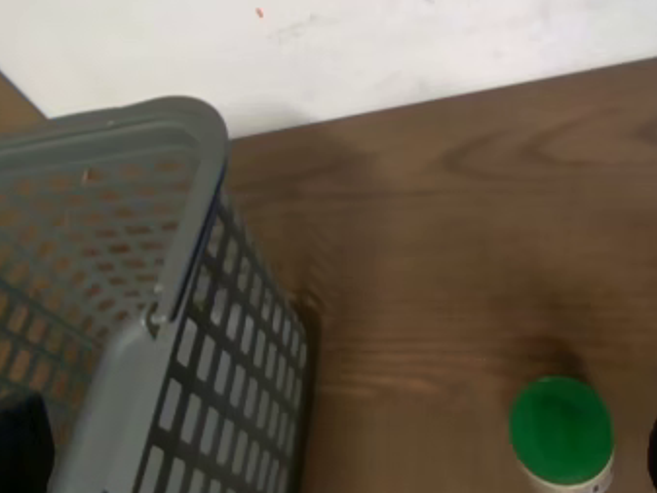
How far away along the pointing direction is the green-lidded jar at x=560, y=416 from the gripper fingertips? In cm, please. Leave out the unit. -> 24.1
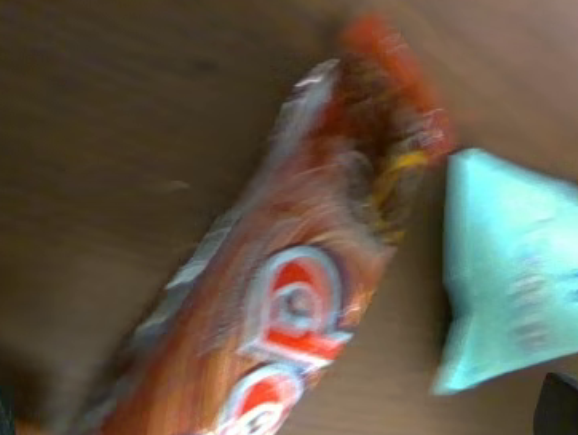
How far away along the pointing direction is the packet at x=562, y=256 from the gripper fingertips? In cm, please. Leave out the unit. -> 11.4
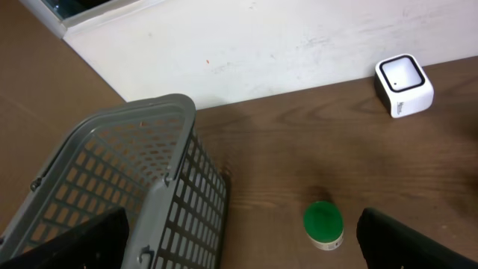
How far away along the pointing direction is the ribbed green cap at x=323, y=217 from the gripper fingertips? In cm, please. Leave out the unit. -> 24.0
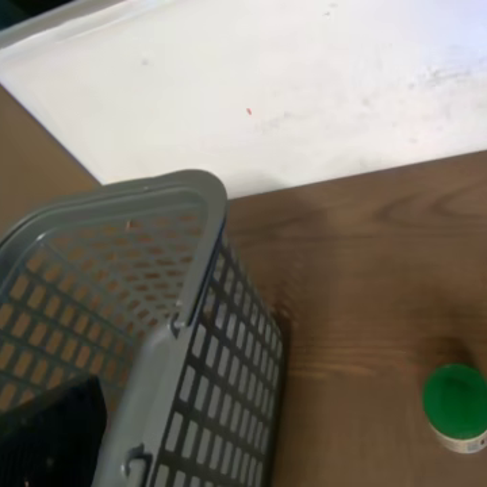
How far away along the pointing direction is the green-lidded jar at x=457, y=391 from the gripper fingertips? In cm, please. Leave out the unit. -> 24.2
